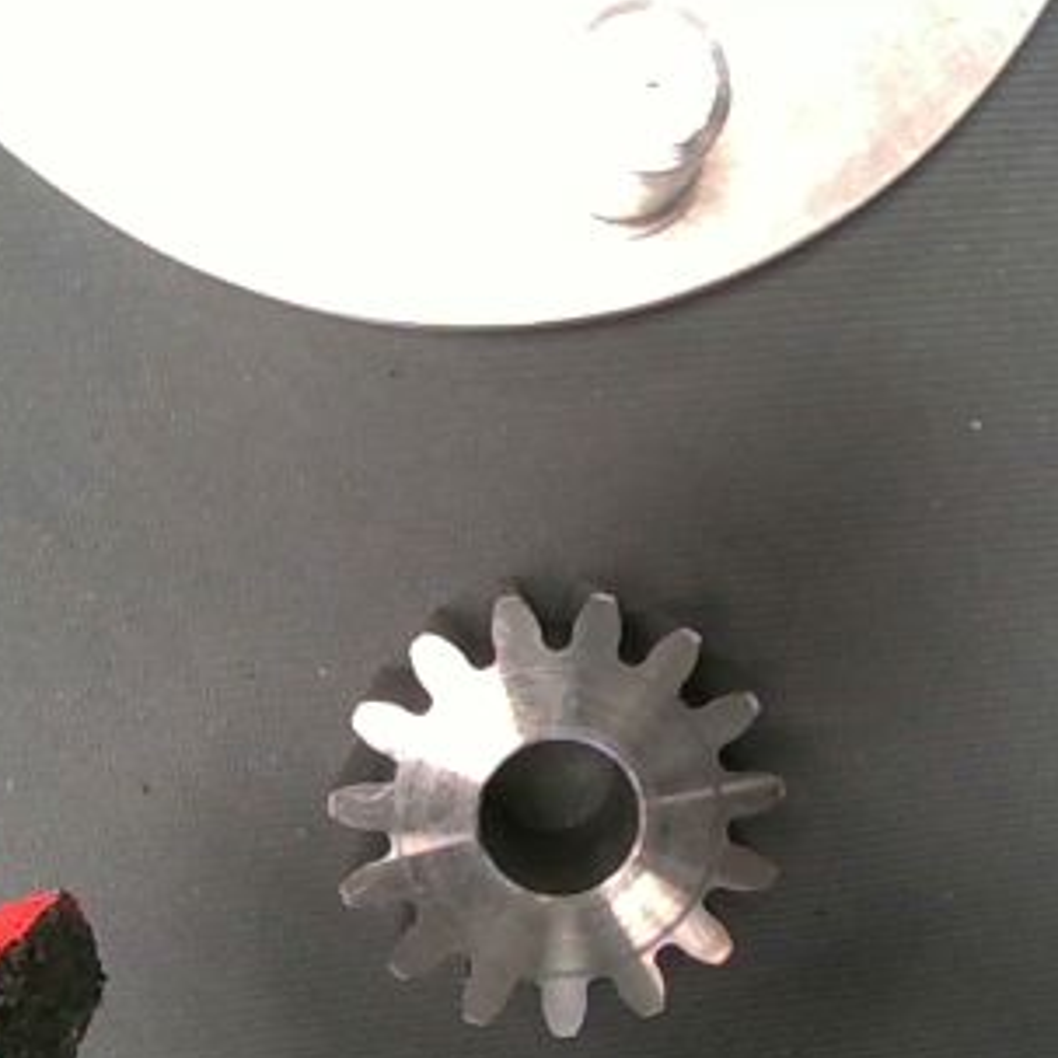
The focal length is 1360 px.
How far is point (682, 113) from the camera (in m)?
0.110
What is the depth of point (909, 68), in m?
0.138
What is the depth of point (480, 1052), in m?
0.150
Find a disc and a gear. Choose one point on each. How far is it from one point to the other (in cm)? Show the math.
Disc: pixel (295, 54), depth ≈ 13.2 cm
Gear: pixel (560, 804), depth ≈ 14.0 cm
Offset across the image ≈ 7.9 cm
Depth offset = 14.0 - 13.2 = 0.8 cm
Total distance = √(offset across the image² + depth offset²) = √(7.9² + 0.8²) = 7.9 cm
